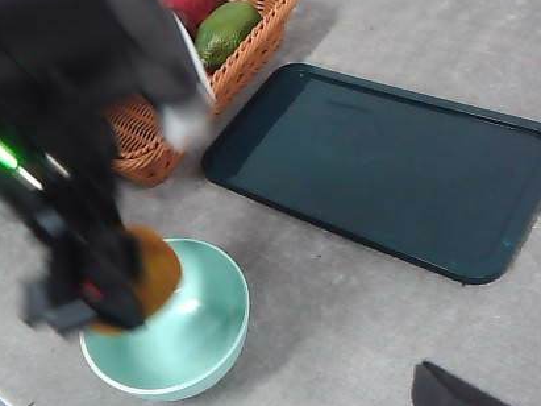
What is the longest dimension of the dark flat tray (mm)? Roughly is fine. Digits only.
269
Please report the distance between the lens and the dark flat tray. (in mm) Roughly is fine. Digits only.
492
